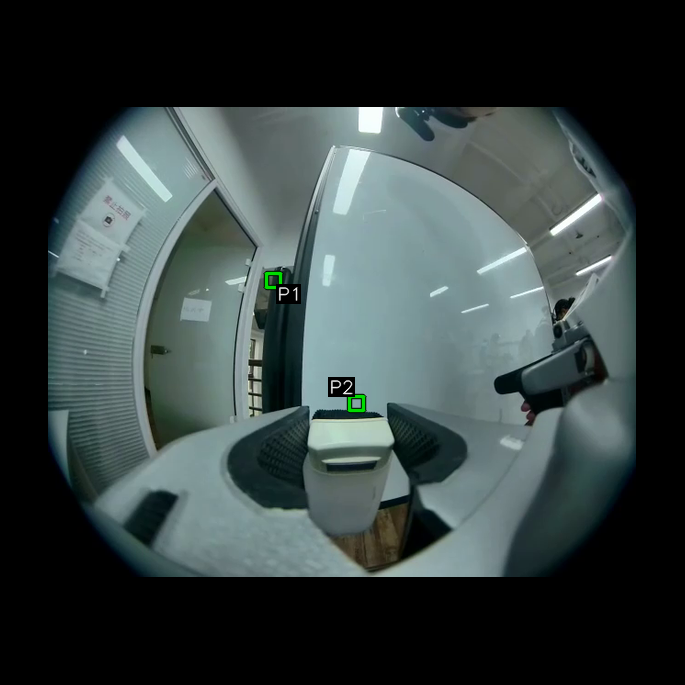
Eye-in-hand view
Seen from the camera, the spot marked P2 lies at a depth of 14.0 centimeters.
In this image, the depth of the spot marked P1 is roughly 13.3 centimeters.
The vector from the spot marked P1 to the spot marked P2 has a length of 16.0 centimeters.
